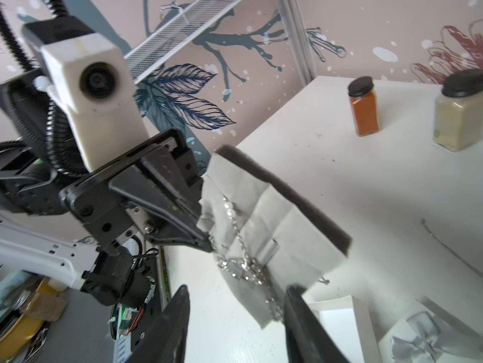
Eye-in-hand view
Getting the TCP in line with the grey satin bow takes 19.9 centimetres right and 13.5 centimetres down.
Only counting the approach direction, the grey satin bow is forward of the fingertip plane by 5.3 centimetres.
